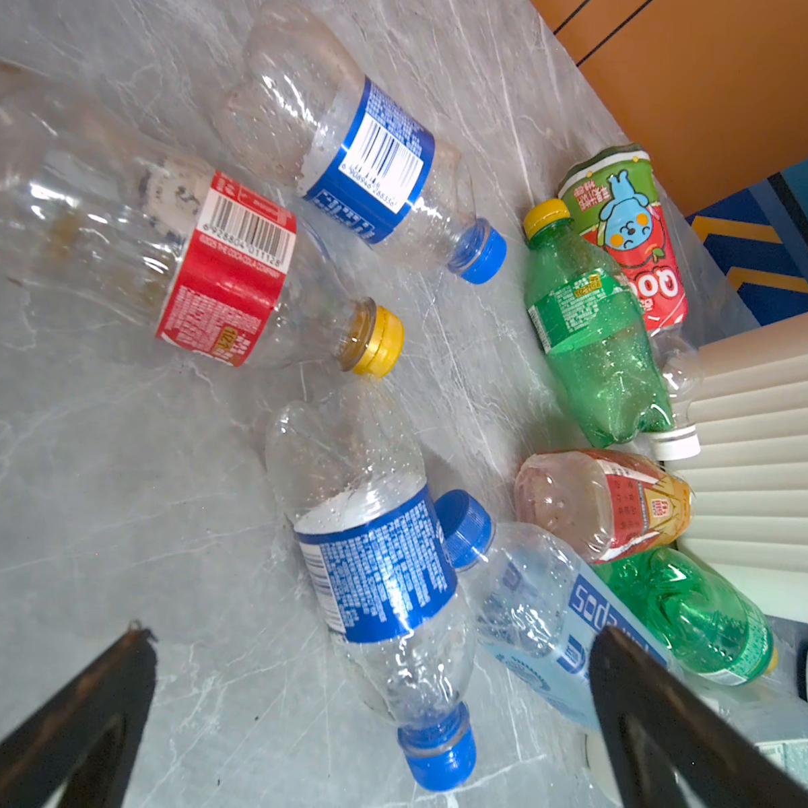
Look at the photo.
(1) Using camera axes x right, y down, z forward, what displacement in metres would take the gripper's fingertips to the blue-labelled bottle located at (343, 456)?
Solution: (-0.011, -0.031, 0.071)
